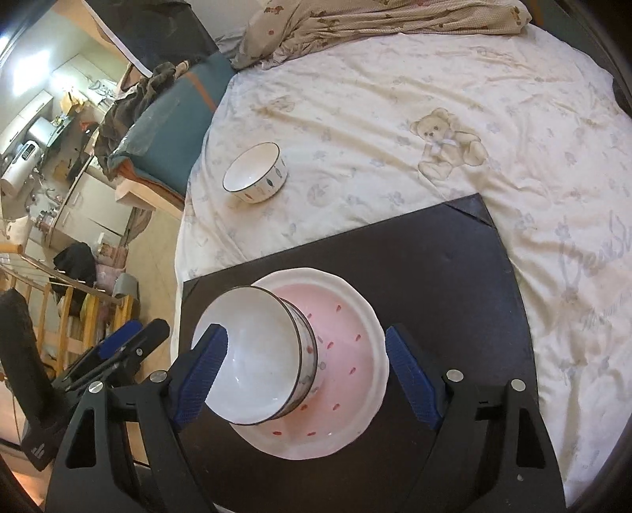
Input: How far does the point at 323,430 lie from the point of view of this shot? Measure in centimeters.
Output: 19.1 centimeters, roughly.
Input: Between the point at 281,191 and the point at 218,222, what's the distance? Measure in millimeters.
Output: About 133 millimeters apart.
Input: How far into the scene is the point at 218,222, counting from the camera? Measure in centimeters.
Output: That's 42.3 centimeters.
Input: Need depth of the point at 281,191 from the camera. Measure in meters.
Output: It's about 0.386 meters away.
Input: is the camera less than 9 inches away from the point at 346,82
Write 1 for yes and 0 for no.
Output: 0
